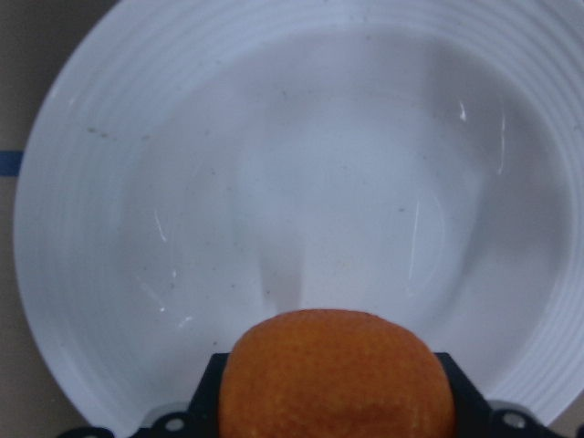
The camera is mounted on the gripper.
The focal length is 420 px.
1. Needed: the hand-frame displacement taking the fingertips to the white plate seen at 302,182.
left by 1.0 centimetres, up by 7.2 centimetres, back by 1.6 centimetres
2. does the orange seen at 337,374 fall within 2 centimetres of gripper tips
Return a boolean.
false
